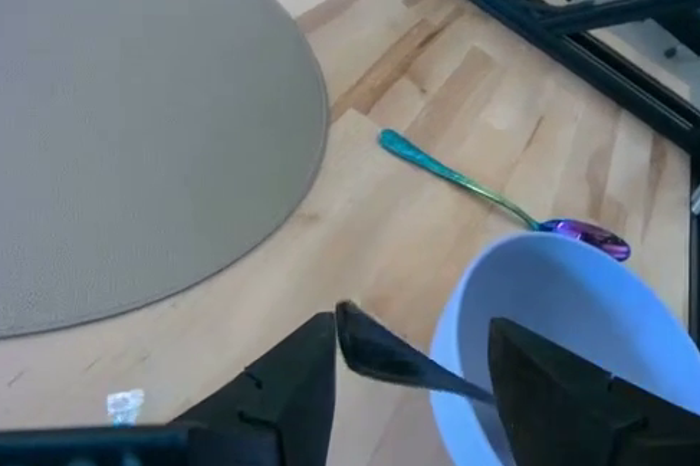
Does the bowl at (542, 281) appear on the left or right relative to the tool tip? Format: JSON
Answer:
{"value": "right"}
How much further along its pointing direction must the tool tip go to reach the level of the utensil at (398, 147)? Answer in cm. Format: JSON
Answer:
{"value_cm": 25.6}
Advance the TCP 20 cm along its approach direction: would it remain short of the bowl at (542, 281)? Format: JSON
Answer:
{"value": false}
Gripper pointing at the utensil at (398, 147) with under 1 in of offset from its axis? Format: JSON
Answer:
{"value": true}
